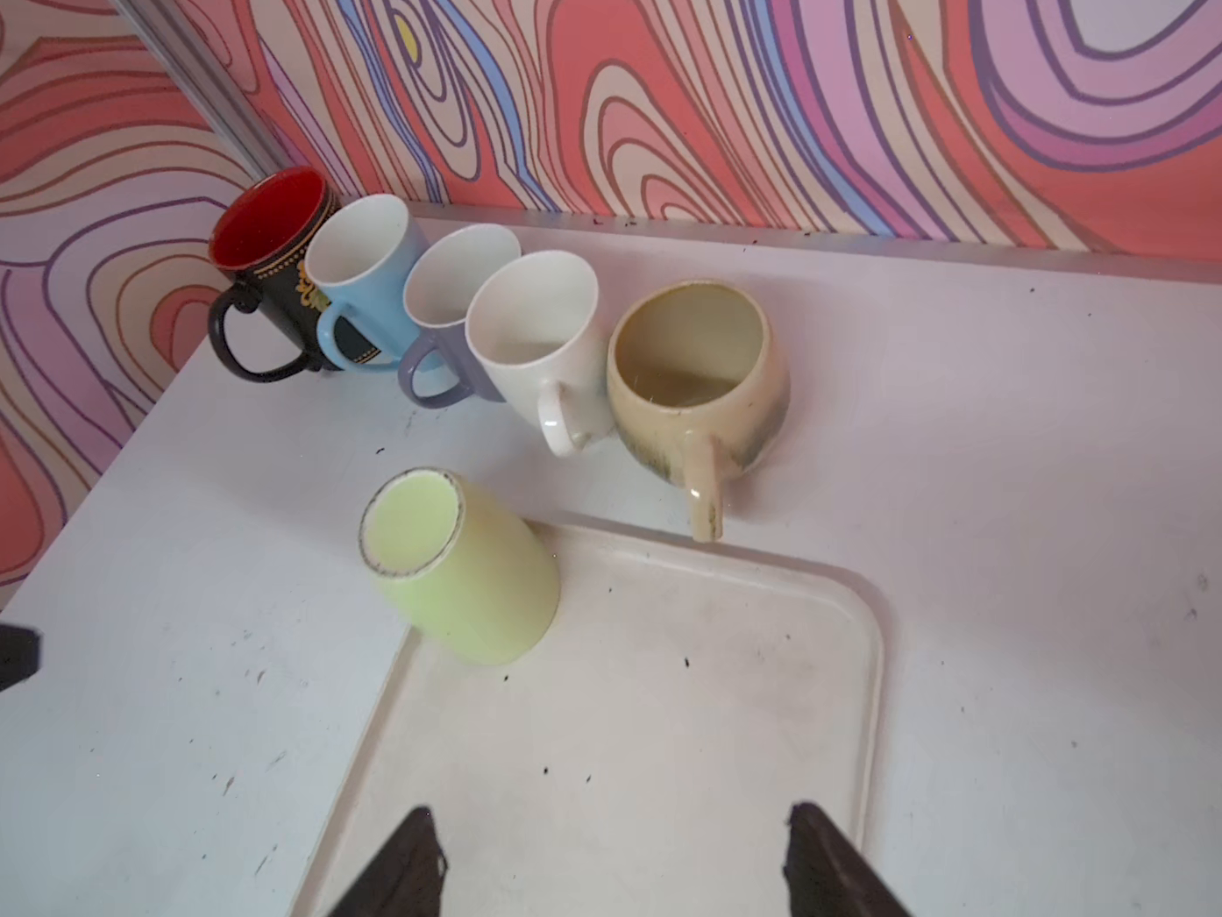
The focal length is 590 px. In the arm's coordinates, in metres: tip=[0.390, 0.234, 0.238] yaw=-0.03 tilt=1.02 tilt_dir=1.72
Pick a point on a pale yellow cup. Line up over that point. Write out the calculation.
Pale yellow cup: at (458, 563)
Where the gripper would land: (725, 855)
Gap right in the picture ≈ -0.103 m
Gap up in the picture ≈ 0.113 m
Picture right, in the arm's axes = (cos(yaw), sin(yaw)) = (cos(-0.03), sin(-0.03)) = (1.000, -0.030)
Picture up, in the arm's axes = (-sin(yaw), cos(yaw)) = (0.030, 1.000)
Move = gap right * picture right + gap up * picture up = -0.103 * (1.000, -0.030) + 0.113 * (0.030, 1.000) = (-0.100, 0.116) m
New position = tip + move = (0.390, 0.234) + (-0.100, 0.116) = (0.290, 0.350) m
Distance to move = sqrt((-0.100)^2 + 0.116^2) = 0.153 m
Lined up to begin with (within 0.02 m)? 0.153 >= 0.02, so no
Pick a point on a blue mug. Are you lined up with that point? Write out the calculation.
Blue mug: at (365, 278)
Where the gripper would land: (725, 855)
Gap right in the picture ≈ -0.194 m
Gap up in the picture ≈ 0.315 m
Picture right, in the arm's axes = (cos(yaw), sin(yaw)) = (cos(-0.03), sin(-0.03)) = (1.000, -0.030)
Picture up, in the arm's axes = (-sin(yaw), cos(yaw)) = (0.030, 1.000)
Move = gap right * picture right + gap up * picture up = -0.194 * (1.000, -0.030) + 0.315 * (0.030, 1.000) = (-0.185, 0.321) m
New position = tip + move = (0.390, 0.234) + (-0.185, 0.321) = (0.205, 0.555) m
Distance to move = sqrt((-0.185)^2 + 0.321^2) = 0.370 m
Lined up (within 0.02 m)? 0.370 >= 0.02, so no
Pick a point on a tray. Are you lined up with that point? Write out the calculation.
Tray: at (610, 768)
Where the gripper would land: (725, 855)
Gap right in the picture ≈ -0.056 m
Gap up in the picture ≈ 0.038 m
Picture right, in the arm's axes = (cos(yaw), sin(yaw)) = (cos(-0.03), sin(-0.03)) = (1.000, -0.030)
Picture up, in the arm's axes = (-sin(yaw), cos(yaw)) = (0.030, 1.000)
Move = gap right * picture right + gap up * picture up = -0.056 * (1.000, -0.030) + 0.038 * (0.030, 1.000) = (-0.055, 0.040) m
New position = tip + move = (0.390, 0.234) + (-0.055, 0.040) = (0.335, 0.274) m
Distance to move = sqrt((-0.055)^2 + 0.040^2) = 0.068 m
Lined up (within 0.02 m)? 0.068 >= 0.02, so no
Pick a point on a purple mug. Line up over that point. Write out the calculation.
Purple mug: at (458, 264)
Where the gripper would land: (725, 855)
Gap right in the picture ≈ -0.142 m
Gap up in the picture ≈ 0.343 m
Picture right, in the arm's axes = (cos(yaw), sin(yaw)) = (cos(-0.03), sin(-0.03)) = (1.000, -0.030)
Picture up, in the arm's axes = (-sin(yaw), cos(yaw)) = (0.030, 1.000)
Move = gap right * picture right + gap up * picture up = -0.142 * (1.000, -0.030) + 0.343 * (0.030, 1.000) = (-0.132, 0.347) m
New position = tip + move = (0.390, 0.234) + (-0.132, 0.347) = (0.258, 0.581) m
Distance to move = sqrt((-0.132)^2 + 0.347^2) = 0.371 m
Lined up to begin with (within 0.02 m)? 0.371 >= 0.02, so no
